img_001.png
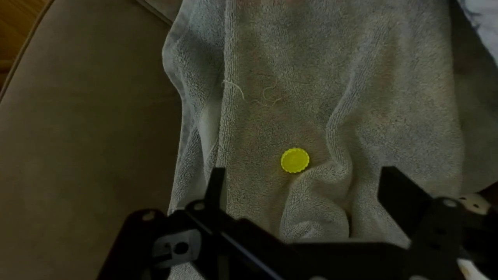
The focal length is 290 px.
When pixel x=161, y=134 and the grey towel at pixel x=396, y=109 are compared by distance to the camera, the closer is the grey towel at pixel x=396, y=109.
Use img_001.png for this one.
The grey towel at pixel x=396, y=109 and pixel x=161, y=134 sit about 10 inches from each other.
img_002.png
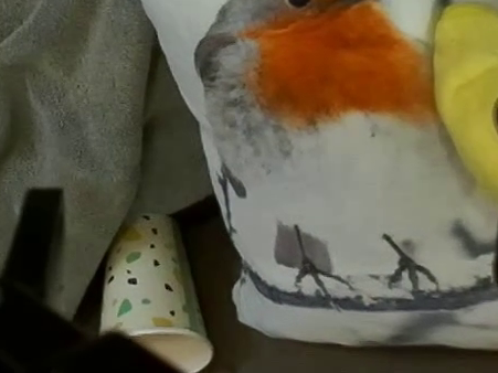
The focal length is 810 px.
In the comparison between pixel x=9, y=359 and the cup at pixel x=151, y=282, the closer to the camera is pixel x=9, y=359.
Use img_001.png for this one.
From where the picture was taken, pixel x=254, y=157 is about 12 inches away.
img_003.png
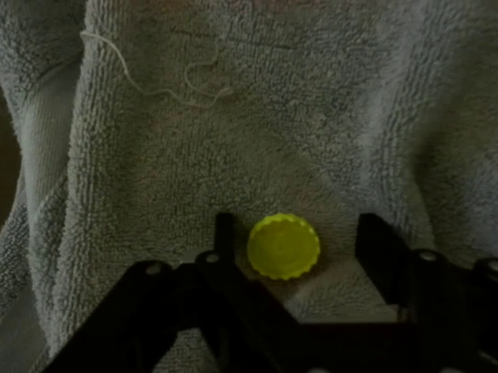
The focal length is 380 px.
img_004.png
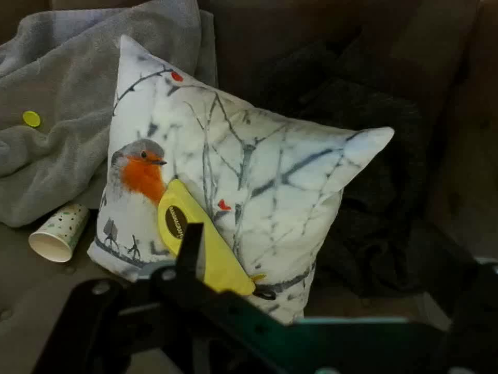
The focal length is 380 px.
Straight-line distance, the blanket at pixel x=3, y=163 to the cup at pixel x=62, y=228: 6 inches.
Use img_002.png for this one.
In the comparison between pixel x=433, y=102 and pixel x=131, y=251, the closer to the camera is pixel x=433, y=102.
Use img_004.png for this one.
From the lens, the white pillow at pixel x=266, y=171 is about 22 inches away.
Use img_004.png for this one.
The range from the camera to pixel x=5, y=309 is 27 inches.
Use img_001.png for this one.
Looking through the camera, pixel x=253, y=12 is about 11 inches away.
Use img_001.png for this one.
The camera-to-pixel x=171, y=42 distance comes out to 12 inches.
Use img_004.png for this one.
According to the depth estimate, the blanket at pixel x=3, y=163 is 28 inches from the camera.
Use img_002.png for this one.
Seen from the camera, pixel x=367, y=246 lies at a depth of 17 inches.
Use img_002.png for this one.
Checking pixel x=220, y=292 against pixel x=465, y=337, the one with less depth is pixel x=465, y=337.
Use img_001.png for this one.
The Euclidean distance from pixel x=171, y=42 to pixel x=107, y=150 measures 6 inches.
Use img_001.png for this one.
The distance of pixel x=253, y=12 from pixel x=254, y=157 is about 6 inches.
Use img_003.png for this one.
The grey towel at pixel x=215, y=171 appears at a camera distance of 6 inches.
